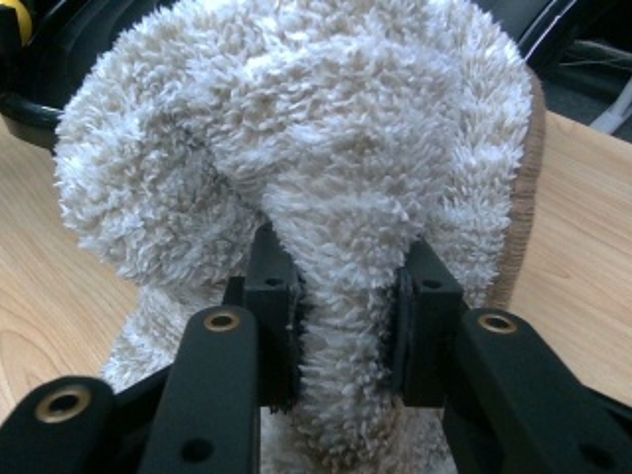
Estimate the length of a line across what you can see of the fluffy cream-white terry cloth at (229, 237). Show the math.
Physical size ≈ 10.8 cm
Edge pixels: (79, 237), (504, 237)
Apparent size = 504 - 79 = 425 px
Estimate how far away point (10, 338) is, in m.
0.259
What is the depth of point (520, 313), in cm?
26.7
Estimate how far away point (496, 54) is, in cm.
11.8
